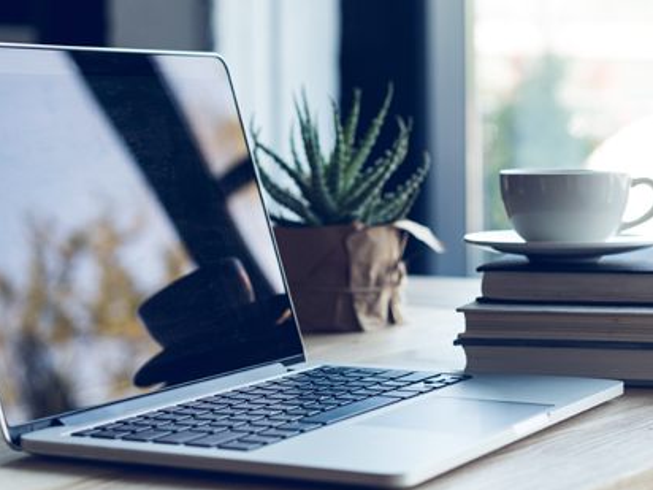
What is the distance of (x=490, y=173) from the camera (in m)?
2.57

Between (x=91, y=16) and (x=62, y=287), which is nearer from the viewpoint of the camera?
(x=62, y=287)

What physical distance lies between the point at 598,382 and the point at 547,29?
185 centimetres

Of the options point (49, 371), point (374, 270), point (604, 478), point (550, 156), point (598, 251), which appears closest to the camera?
point (604, 478)

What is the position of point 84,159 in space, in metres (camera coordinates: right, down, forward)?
(-0.15, -0.05, 0.71)

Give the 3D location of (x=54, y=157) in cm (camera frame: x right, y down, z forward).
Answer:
(-16, -5, 69)

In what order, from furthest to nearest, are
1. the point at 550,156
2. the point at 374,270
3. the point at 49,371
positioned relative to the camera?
1. the point at 550,156
2. the point at 374,270
3. the point at 49,371

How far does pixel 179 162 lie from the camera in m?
0.77

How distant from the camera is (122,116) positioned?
745mm

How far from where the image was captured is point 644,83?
7.35ft

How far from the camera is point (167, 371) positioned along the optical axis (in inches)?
27.7

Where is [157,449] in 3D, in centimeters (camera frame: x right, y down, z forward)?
(-8, 10, 56)

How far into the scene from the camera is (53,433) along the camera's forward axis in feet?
1.99

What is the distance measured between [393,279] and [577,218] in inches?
10.6

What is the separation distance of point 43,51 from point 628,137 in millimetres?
1780

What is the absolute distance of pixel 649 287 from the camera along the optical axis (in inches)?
29.7

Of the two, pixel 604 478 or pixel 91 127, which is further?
pixel 91 127

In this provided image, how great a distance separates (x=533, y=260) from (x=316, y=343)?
23 centimetres

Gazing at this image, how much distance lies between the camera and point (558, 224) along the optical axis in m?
0.83

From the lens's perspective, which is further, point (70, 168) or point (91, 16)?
point (91, 16)

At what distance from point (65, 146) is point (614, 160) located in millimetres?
1799

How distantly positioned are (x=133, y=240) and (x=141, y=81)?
0.12m

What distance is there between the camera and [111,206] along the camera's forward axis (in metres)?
0.71
